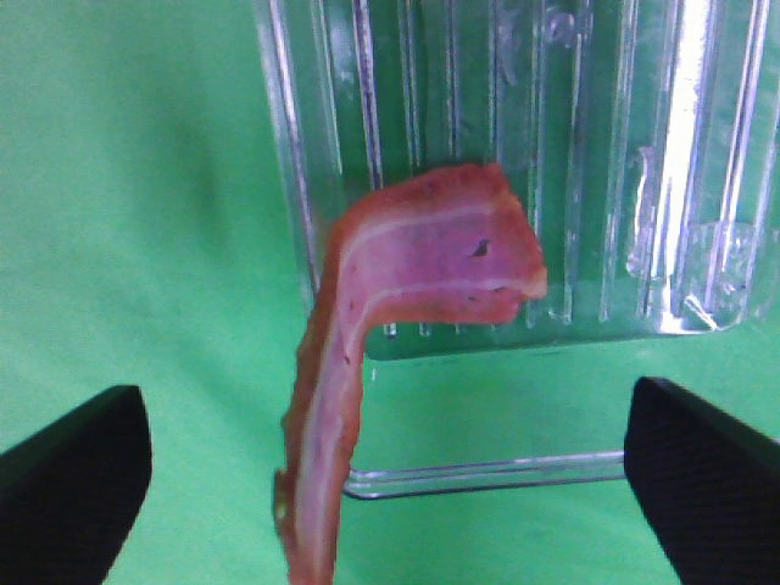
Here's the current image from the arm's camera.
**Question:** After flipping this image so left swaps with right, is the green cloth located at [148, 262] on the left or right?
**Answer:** right

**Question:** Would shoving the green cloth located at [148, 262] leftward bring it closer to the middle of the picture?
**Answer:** no

